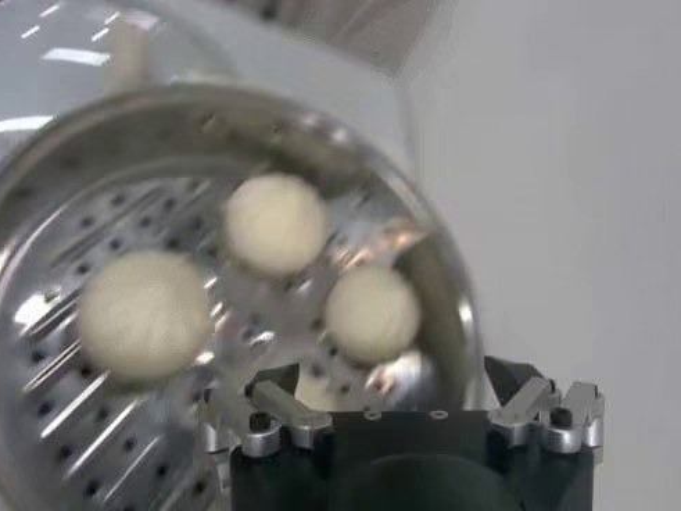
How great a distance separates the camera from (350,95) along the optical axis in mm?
717

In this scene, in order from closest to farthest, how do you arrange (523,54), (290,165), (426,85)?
(290,165) < (523,54) < (426,85)

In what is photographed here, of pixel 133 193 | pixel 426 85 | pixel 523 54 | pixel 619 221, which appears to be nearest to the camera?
pixel 133 193

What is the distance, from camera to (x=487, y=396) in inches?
11.73

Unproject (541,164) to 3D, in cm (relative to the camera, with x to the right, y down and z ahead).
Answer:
(23.3, -10.5, 51.3)

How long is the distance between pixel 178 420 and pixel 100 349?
6.1cm

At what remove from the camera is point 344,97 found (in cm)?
70.9

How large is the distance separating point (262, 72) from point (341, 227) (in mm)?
374

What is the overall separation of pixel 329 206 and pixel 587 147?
29.1 centimetres

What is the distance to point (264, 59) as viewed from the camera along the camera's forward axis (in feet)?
2.200

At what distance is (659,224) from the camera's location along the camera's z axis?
0.387 meters

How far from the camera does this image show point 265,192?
0.327 metres

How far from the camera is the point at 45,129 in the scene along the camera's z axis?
0.244 m

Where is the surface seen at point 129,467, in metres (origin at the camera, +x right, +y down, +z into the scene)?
(-0.114, 0.115, 0.254)

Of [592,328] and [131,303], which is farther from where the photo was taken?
[592,328]

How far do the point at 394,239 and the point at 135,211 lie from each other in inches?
7.51

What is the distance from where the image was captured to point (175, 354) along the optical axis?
260mm

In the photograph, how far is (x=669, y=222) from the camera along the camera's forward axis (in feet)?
1.247

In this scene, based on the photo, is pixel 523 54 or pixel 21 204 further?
pixel 523 54

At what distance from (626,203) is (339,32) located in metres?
0.758

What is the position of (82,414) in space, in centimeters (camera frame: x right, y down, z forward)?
(-13.9, 8.6, 25.5)

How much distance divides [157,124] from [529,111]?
431mm
